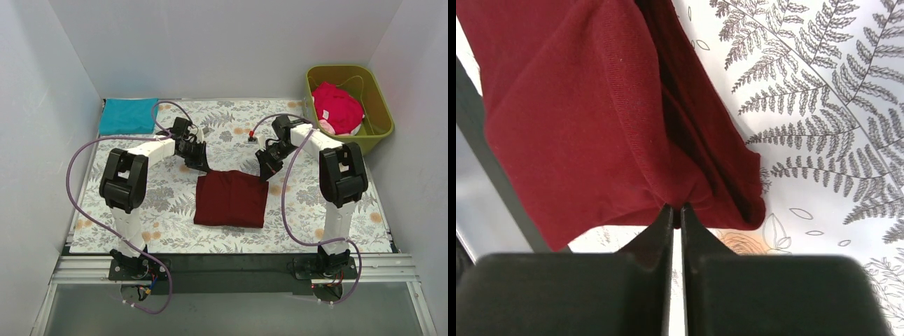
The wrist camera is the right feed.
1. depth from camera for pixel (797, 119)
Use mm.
Approximately 138 millimetres.
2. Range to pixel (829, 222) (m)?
0.148 metres.
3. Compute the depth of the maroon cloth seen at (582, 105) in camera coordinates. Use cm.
Close to 18.0 centimetres.
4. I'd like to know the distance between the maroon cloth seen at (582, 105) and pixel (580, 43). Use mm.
Around 38 millimetres.
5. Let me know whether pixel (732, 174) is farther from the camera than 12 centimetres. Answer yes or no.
yes
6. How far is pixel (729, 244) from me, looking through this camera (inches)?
Somewhere near 7.6 inches.
